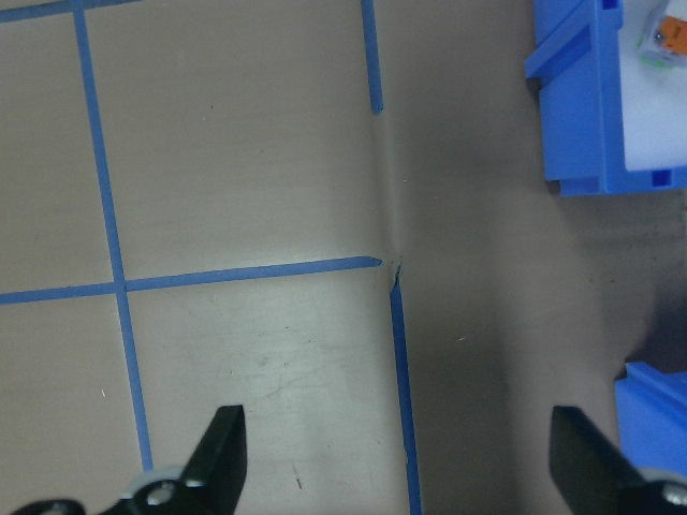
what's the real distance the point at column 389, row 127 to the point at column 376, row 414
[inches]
The distance is about 9.7 in.
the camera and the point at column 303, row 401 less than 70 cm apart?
Yes.
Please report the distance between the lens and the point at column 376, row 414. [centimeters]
Looks like 43.6 cm.
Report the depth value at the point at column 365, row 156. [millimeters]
Roughly 414 mm from the viewpoint.
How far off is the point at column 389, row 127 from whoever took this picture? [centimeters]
Maybe 41.0 cm.
